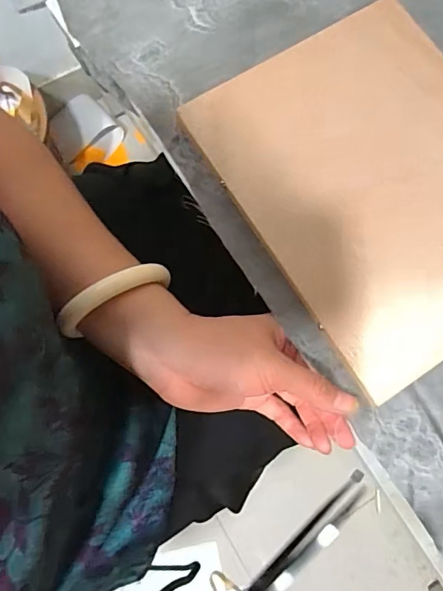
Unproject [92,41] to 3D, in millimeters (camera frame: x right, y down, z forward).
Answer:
(-101, -203, 382)

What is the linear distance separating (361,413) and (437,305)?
9.2 cm

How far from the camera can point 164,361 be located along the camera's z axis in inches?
11.65

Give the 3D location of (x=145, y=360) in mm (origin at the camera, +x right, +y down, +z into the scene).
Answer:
(-46, 41, 299)

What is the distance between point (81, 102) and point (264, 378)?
1.04 metres

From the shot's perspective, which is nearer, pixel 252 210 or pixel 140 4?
pixel 252 210

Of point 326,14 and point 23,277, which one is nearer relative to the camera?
point 23,277

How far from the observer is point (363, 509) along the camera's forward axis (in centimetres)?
96.5

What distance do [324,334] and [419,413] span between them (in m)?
0.09

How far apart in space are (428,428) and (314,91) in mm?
256

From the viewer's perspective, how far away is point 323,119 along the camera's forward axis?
33.8 centimetres

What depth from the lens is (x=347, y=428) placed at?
30.6 cm

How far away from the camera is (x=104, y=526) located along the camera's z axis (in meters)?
0.32

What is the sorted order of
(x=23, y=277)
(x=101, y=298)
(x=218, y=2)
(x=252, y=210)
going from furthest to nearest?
(x=218, y=2), (x=252, y=210), (x=101, y=298), (x=23, y=277)

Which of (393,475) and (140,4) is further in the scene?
(140,4)

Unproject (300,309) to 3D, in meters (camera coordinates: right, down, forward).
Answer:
(0.057, 0.010, 0.326)

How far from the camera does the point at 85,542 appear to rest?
1.005ft

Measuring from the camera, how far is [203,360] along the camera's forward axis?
29.2cm

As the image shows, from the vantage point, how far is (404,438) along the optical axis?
0.31 metres

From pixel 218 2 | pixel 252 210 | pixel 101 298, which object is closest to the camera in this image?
pixel 101 298

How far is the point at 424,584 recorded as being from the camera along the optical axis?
36.41 inches

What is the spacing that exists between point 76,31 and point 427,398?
1.280 feet

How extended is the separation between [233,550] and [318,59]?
3.068 ft
